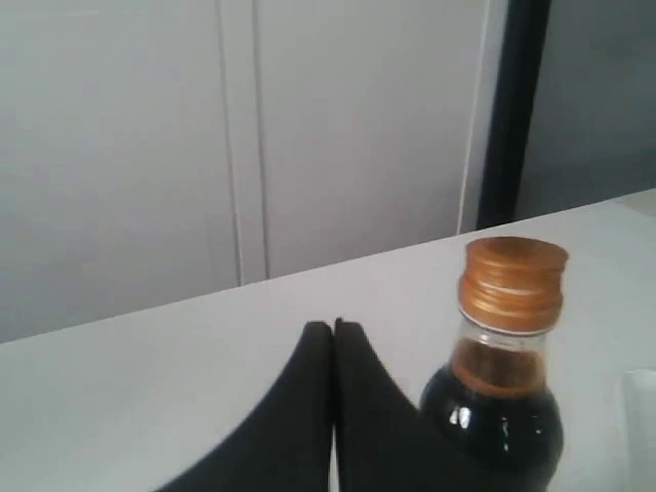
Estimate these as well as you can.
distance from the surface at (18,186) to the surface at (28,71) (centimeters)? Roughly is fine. About 18 centimeters apart.
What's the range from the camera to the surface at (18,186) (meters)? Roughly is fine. The surface at (18,186) sits about 0.83 meters away.
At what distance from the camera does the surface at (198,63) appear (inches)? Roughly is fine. About 34 inches from the camera.
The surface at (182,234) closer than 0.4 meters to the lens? Nope
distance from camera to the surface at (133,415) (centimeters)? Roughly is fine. About 46 centimeters.
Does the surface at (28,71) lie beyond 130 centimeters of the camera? Nope
